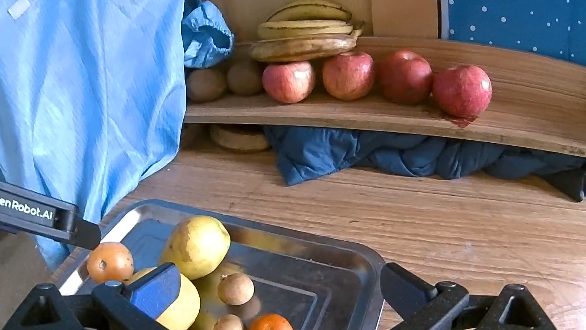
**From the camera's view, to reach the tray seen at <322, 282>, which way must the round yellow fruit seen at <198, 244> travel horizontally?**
right

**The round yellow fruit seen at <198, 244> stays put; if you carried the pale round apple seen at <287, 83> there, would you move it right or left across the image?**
left

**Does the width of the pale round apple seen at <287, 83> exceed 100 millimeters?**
No.

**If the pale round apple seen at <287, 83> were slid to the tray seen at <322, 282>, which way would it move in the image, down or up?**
down

